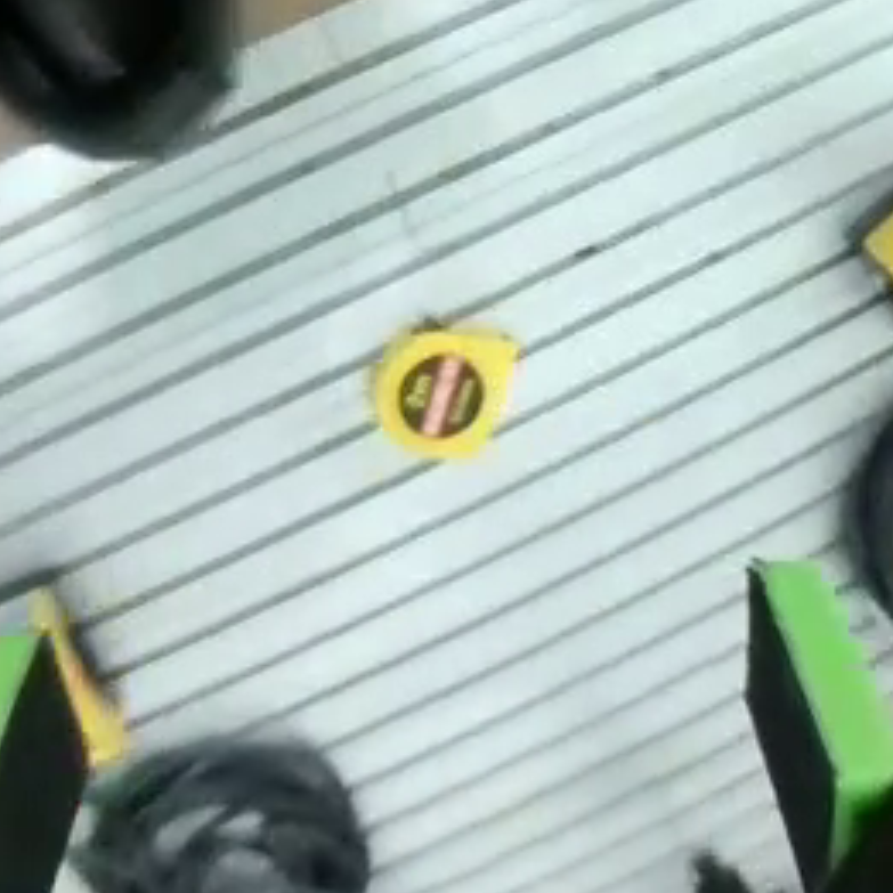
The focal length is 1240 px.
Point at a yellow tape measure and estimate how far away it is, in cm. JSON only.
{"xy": [439, 395], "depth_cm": 54.0}
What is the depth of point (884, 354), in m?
0.605
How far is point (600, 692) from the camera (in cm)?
63.1
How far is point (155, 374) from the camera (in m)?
0.537
